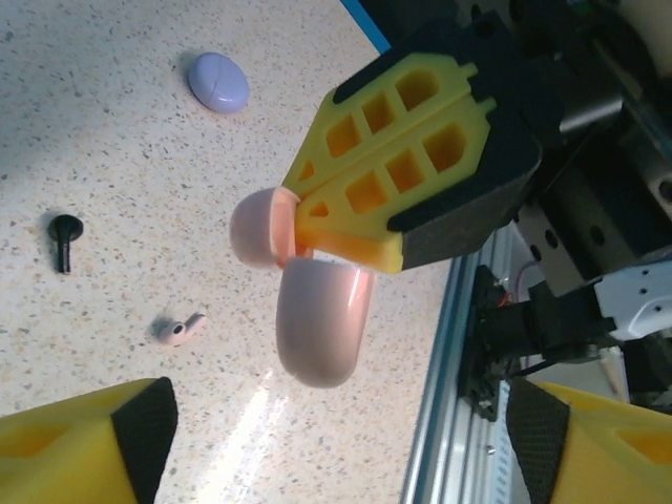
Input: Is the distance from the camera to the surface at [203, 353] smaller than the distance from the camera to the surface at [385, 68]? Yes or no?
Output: no
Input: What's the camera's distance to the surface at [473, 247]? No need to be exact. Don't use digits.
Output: thirteen centimetres
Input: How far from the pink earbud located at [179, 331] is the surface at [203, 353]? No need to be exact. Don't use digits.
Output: three centimetres
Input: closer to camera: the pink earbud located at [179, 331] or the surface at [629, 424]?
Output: the surface at [629, 424]
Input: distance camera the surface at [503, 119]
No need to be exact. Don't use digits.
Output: ten centimetres
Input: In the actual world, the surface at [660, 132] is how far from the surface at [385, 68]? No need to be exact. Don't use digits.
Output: seven centimetres
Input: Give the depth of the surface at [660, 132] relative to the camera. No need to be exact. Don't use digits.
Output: nine centimetres
